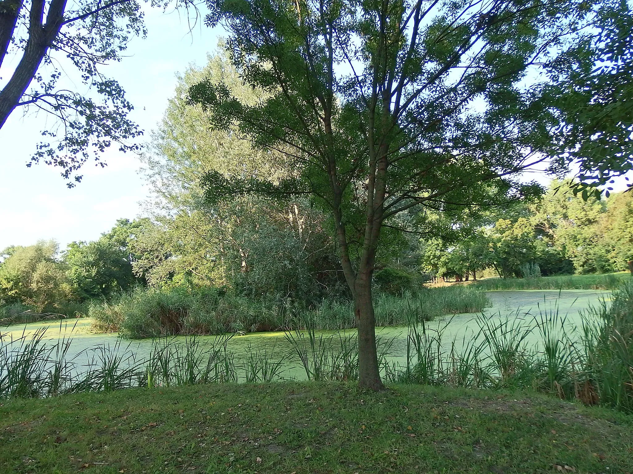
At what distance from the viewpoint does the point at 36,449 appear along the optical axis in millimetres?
2586

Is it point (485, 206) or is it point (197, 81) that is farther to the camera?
point (197, 81)

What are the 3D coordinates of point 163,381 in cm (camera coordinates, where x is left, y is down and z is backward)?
(187, 178, -483)

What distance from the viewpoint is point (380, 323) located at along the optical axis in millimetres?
10031

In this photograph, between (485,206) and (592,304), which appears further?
(592,304)

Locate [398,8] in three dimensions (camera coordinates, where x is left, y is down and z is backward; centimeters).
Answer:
(-79, -219, -379)

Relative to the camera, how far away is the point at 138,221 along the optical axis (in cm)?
1753

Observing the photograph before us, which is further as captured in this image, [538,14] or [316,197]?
[316,197]

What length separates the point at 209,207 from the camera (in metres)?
13.7

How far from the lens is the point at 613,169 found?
1.75 metres

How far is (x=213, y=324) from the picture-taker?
34.2 ft

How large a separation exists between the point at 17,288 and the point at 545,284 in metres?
25.6

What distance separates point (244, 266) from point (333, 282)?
3.01 metres

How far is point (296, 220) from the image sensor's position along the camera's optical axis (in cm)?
1345

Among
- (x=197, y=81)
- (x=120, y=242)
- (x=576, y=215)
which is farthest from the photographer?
(x=120, y=242)

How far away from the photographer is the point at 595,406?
3373 millimetres

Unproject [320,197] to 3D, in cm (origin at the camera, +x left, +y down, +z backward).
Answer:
(-4, -41, -407)

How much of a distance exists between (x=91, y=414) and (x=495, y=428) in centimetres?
310

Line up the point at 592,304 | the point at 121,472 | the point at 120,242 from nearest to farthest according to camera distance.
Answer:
the point at 121,472 → the point at 592,304 → the point at 120,242

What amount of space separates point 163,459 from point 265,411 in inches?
35.5

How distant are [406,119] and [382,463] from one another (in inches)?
110

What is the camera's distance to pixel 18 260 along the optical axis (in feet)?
65.5

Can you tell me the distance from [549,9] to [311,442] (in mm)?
3836
